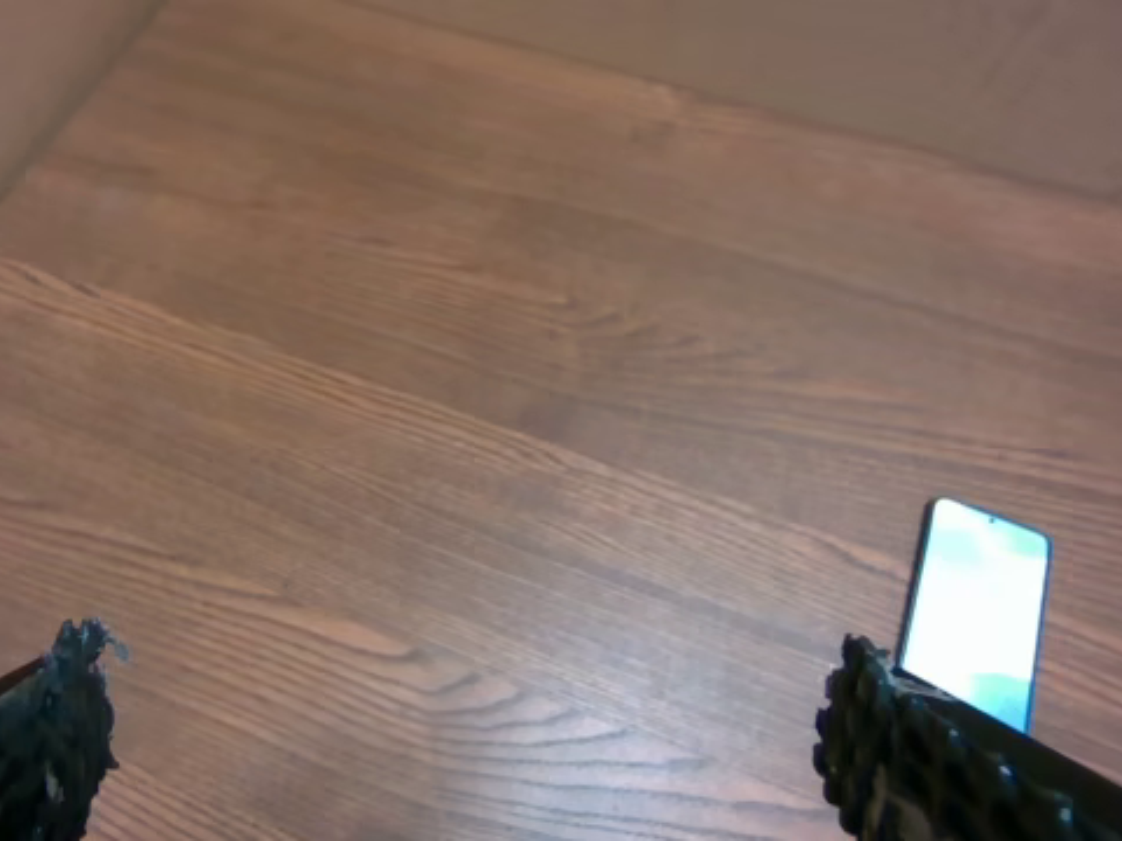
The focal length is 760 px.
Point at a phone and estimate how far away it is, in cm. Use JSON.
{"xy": [975, 606], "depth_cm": 47.7}
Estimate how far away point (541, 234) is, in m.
0.611
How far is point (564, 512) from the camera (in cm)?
50.8
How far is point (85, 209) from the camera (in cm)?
62.0
